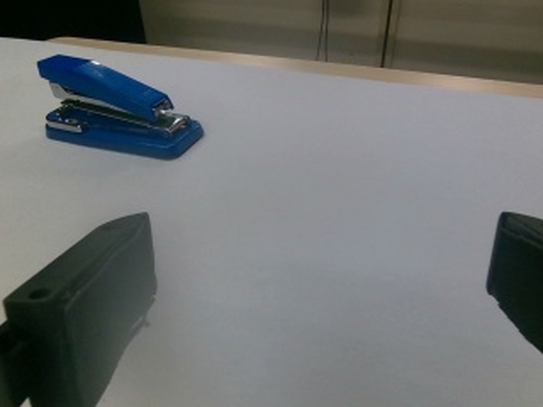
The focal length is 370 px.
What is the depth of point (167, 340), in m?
0.16
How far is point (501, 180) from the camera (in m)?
0.25
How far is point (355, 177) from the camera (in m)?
0.25
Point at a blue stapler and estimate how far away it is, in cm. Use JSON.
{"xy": [114, 116], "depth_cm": 28.8}
